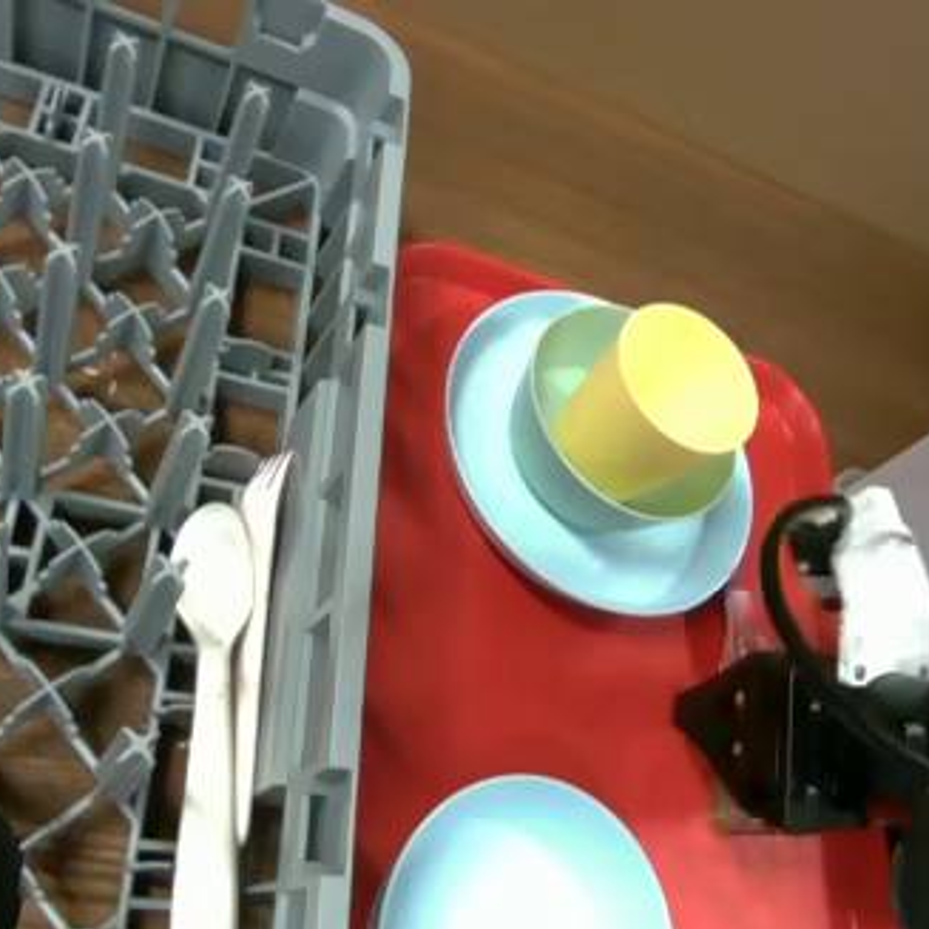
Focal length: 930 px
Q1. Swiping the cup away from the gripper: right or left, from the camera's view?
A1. right

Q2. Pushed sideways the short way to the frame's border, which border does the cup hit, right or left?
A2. right

